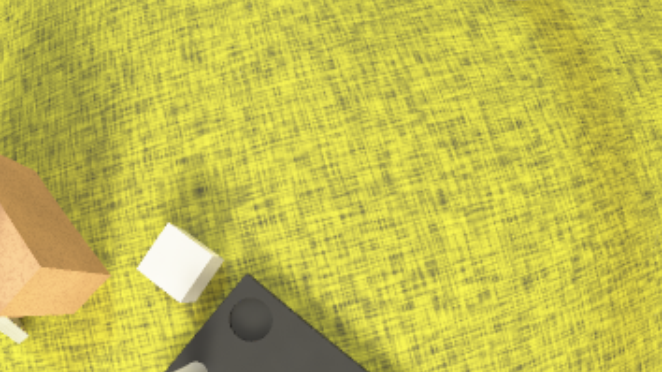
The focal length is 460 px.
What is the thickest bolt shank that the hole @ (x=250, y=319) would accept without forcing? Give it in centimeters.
2.6
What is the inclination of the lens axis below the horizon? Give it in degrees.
77
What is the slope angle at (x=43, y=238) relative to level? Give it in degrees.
90
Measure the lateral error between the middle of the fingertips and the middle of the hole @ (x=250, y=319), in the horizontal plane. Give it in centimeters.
3.8
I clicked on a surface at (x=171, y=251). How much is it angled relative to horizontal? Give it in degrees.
0
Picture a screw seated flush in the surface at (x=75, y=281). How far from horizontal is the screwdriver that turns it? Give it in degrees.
0
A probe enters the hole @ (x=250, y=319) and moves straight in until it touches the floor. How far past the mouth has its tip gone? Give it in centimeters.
0.5
